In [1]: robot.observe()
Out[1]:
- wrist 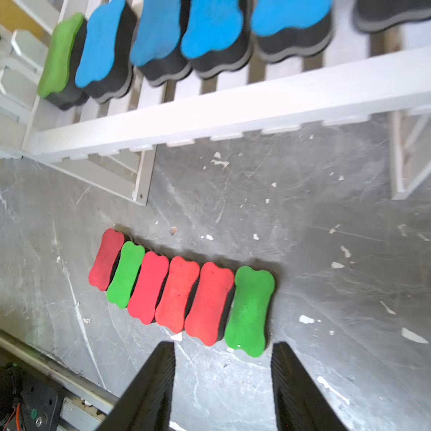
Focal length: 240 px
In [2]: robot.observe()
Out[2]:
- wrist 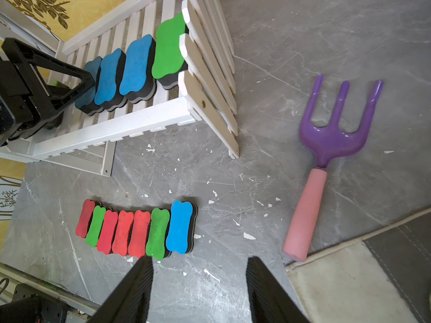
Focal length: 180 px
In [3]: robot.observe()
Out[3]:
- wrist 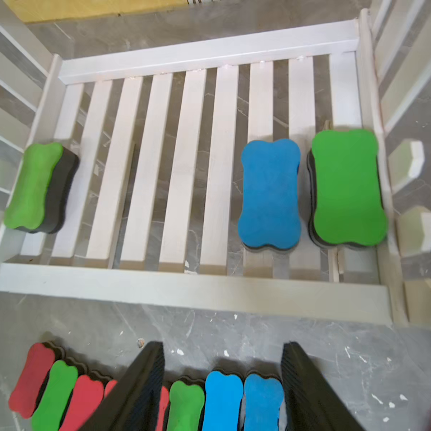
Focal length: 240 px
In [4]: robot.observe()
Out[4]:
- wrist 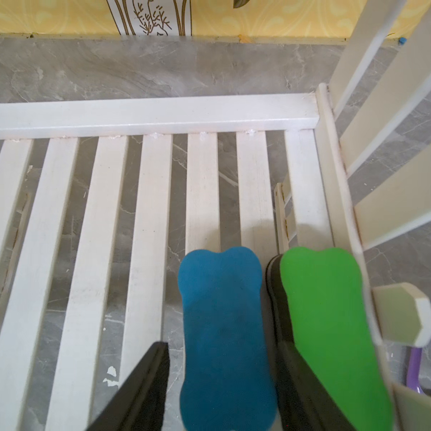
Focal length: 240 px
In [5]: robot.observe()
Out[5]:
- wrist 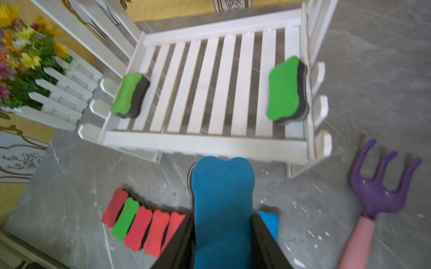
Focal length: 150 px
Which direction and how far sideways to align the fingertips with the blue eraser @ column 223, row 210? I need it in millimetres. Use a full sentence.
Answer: The lateral move that lines the hand up with the blue eraser @ column 223, row 210 is 1 mm right.
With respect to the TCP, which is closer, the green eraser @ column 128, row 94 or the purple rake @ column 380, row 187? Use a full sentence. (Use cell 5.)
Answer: Checking the green eraser @ column 128, row 94 against the purple rake @ column 380, row 187, the one nearer my gripper is the green eraser.
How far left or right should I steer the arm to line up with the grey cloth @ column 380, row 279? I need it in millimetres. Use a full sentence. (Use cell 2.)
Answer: The left-right offset of the grey cloth @ column 380, row 279 with respect to the end effector is 183 mm right.
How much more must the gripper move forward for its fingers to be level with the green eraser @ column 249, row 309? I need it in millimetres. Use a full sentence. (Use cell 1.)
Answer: Projected onto the approach axis, the distance from the fingertips to the green eraser @ column 249, row 309 comes to 102 mm.
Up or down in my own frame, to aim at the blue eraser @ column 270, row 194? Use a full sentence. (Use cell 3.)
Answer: In the camera picture, the jaws need to travel toward the blue eraser @ column 270, row 194 by going up.
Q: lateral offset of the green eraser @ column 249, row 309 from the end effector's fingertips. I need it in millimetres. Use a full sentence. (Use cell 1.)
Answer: The left/right displacement of the green eraser @ column 249, row 309 relative to the tool tip is 27 mm right.
